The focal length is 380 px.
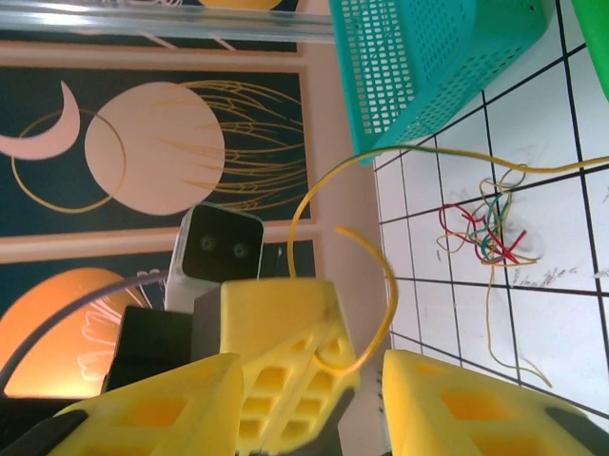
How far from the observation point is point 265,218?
0.75 metres

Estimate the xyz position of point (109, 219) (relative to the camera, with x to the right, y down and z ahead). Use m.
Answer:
(-0.355, -0.022, 0.683)

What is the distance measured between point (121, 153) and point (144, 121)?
0.247 feet

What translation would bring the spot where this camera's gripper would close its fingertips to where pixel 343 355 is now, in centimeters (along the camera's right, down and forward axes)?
(1.0, 0.5, 2.5)

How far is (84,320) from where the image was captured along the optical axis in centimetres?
66.0

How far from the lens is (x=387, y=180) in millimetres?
656

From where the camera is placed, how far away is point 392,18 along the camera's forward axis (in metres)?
0.55

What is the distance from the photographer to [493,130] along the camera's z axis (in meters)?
0.40

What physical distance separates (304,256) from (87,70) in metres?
0.54

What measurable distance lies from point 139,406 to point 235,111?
740 millimetres

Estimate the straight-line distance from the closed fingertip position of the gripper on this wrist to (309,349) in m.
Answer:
0.02

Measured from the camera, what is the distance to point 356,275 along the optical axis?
29.87 inches

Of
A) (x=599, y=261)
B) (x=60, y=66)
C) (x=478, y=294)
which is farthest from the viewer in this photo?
(x=60, y=66)

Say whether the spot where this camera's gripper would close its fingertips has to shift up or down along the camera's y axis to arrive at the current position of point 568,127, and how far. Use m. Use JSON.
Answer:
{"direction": "up", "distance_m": 0.123}

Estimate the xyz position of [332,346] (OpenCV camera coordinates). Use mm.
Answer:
(9, 35, 116)

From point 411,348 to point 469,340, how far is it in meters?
0.16

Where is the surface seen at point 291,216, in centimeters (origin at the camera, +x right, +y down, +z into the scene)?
(-2.5, -3.2, 75.7)

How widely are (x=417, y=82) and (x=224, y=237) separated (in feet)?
1.44

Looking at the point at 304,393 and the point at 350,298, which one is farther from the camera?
the point at 350,298

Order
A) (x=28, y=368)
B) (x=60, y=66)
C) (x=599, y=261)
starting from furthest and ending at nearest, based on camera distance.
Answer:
1. (x=60, y=66)
2. (x=28, y=368)
3. (x=599, y=261)

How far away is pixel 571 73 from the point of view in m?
0.31

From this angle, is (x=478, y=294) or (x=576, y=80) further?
(x=478, y=294)

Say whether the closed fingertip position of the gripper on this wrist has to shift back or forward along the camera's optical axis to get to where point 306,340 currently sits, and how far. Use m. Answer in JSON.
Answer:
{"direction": "forward", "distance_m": 0.018}

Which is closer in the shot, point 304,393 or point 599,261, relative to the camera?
point 304,393

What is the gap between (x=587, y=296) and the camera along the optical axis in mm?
312

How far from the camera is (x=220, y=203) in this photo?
72.9cm

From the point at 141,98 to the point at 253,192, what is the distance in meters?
0.28
